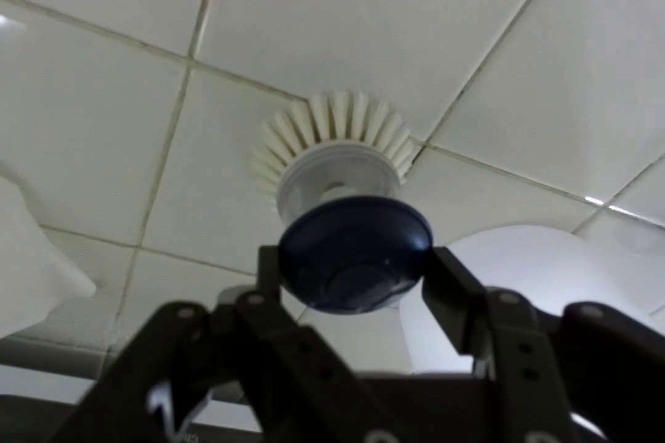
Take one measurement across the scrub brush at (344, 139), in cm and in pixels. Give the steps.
Real size ≈ 7.0 cm
Edges: (253, 152), (410, 131)
Size in the image = √((410 - 253)² + (152 - 131)²) = 158 px
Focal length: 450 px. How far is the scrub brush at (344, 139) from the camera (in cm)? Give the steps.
Depth = focal length · real size / size in the image = 450 · 7.0 / 158 = 19.9 cm
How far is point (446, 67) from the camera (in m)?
0.183
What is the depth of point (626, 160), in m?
0.216
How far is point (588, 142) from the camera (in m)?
0.209
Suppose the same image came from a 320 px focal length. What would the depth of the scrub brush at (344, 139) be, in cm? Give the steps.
Depth = focal length · real size / size in the image = 320 · 7.0 / 158 = 14.2 cm
